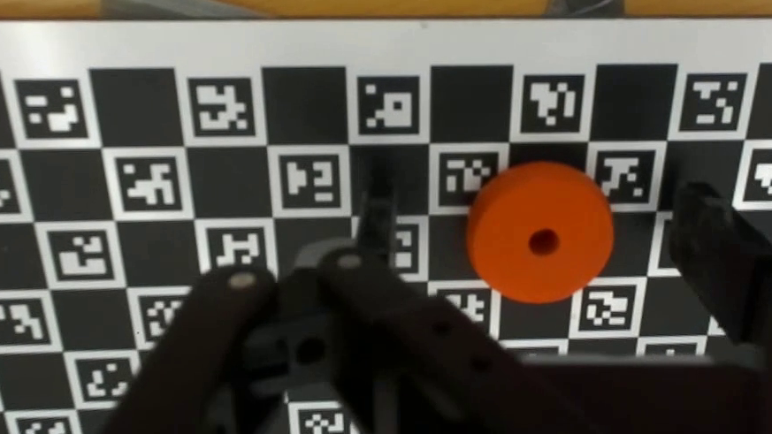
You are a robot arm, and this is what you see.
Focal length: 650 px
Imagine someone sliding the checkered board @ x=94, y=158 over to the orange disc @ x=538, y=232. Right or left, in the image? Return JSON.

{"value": "right"}

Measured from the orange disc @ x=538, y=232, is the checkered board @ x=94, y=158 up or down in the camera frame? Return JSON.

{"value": "up"}

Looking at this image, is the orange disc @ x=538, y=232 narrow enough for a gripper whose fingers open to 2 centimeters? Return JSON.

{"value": false}

